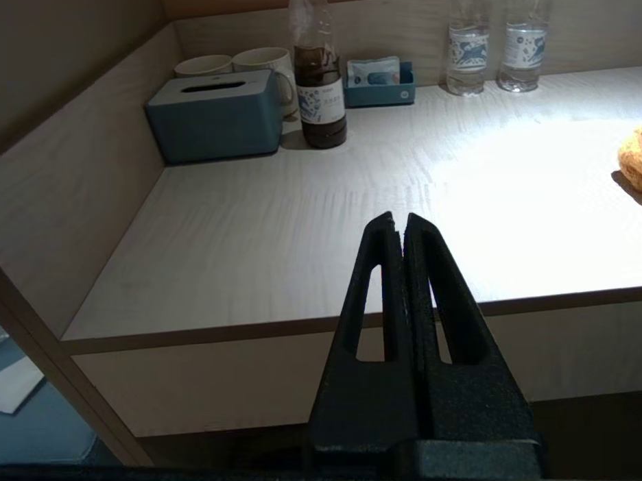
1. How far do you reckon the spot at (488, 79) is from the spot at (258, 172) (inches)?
17.8 inches.
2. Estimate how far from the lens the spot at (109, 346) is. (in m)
0.413 metres.
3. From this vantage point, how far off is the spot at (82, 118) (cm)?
47.9 centimetres.
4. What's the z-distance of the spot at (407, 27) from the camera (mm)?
720 millimetres.
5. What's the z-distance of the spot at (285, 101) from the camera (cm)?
72.2 centimetres.
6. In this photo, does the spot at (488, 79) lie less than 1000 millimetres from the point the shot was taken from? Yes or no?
Yes.
